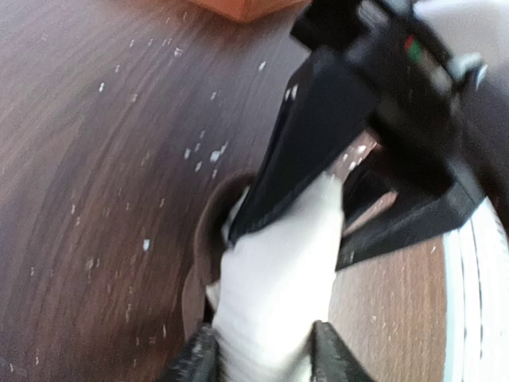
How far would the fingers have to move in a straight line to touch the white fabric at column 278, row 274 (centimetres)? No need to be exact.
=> 3
